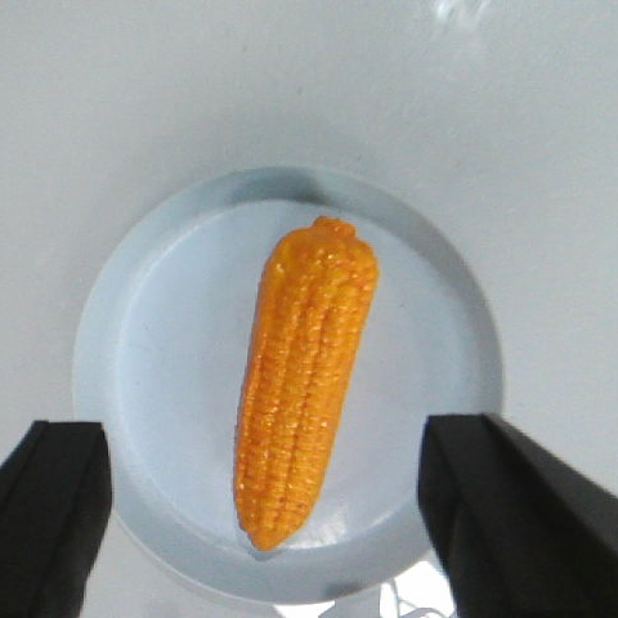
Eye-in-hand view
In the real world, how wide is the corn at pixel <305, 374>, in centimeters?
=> About 4.1 centimeters.
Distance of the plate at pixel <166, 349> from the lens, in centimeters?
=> 29.8 centimeters or so.
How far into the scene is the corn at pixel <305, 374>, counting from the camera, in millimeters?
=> The camera is 242 millimeters from the corn at pixel <305, 374>.
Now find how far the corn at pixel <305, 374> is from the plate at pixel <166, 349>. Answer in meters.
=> Roughly 0.082 meters.
